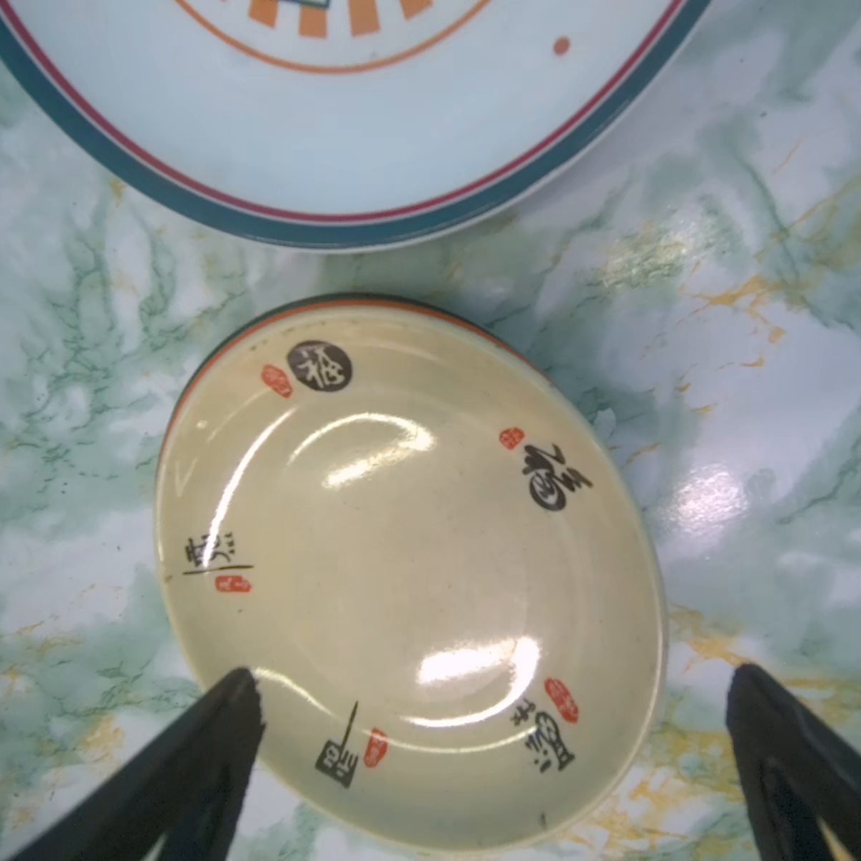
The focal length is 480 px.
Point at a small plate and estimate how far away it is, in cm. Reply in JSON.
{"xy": [407, 548], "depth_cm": 14.8}
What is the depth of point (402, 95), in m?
0.10
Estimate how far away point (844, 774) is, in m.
0.07
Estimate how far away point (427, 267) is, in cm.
14.4
